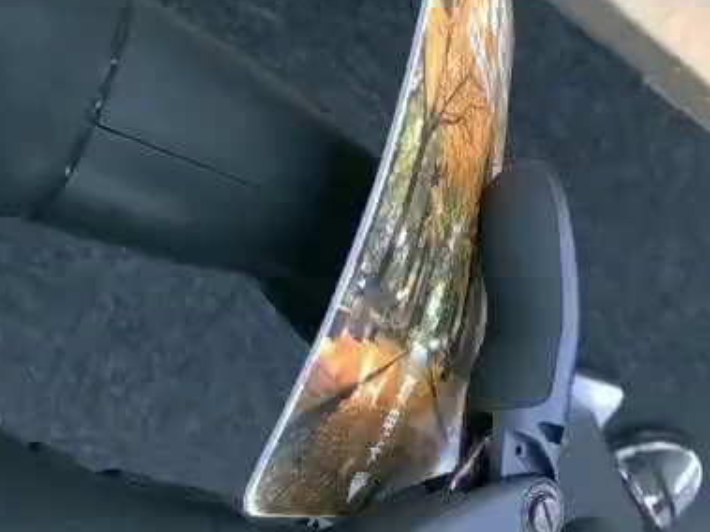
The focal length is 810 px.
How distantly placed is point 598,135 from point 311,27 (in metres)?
0.402

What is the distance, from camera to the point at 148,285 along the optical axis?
1039 millimetres

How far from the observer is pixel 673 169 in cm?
111.6

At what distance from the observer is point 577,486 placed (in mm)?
1141

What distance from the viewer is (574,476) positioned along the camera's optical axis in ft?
3.799

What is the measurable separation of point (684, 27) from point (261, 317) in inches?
37.60

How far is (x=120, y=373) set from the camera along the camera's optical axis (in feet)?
3.609

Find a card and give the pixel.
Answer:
[411,261]

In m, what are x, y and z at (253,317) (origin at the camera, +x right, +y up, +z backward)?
(-0.131, -0.070, -1.101)

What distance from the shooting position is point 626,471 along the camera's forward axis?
146.1cm

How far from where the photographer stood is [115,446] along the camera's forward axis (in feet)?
3.822

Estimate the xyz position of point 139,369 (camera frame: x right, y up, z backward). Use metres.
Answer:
(-0.280, -0.139, -1.104)

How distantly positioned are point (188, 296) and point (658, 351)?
772 mm

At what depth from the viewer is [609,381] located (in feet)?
4.354
